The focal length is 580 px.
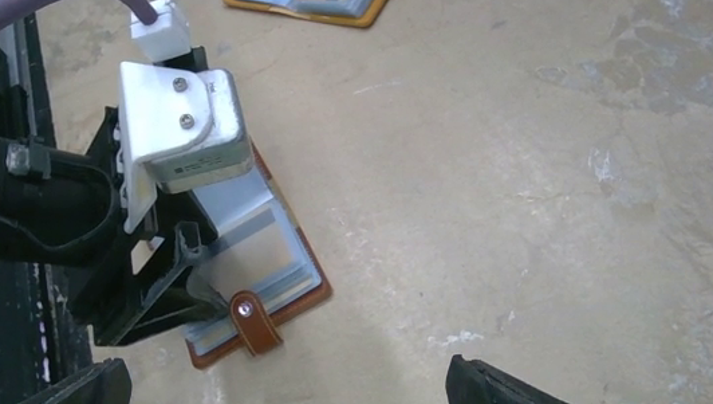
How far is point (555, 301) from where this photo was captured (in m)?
0.332

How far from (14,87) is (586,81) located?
0.543 metres

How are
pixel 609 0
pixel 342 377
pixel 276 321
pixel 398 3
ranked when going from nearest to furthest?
pixel 342 377 → pixel 276 321 → pixel 609 0 → pixel 398 3

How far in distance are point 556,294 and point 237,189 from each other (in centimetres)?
22.1

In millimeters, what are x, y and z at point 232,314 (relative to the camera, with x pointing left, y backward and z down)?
(76, -346, 69)

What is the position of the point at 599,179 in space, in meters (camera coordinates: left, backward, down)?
(-0.143, -0.364, -0.013)

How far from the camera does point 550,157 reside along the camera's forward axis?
1.246ft

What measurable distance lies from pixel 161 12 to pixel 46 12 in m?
0.531

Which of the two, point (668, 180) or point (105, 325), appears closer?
point (105, 325)

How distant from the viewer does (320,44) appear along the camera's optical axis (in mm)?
490

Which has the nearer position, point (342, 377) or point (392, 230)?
point (342, 377)

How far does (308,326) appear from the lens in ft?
1.187

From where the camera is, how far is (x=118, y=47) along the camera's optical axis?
0.573 m

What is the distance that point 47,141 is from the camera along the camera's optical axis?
20.83 inches

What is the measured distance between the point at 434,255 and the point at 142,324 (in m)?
0.178

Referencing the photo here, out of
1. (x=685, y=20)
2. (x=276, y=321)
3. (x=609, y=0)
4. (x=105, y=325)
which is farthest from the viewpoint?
(x=609, y=0)

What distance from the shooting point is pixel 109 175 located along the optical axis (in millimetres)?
266

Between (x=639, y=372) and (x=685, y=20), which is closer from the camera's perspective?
(x=639, y=372)

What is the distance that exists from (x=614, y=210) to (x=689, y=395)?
108mm

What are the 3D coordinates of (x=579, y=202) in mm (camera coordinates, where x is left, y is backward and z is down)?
(-130, -359, 1)

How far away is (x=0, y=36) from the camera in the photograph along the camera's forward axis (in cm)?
65.2

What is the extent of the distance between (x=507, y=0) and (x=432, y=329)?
0.855 feet

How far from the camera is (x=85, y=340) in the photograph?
40.4cm
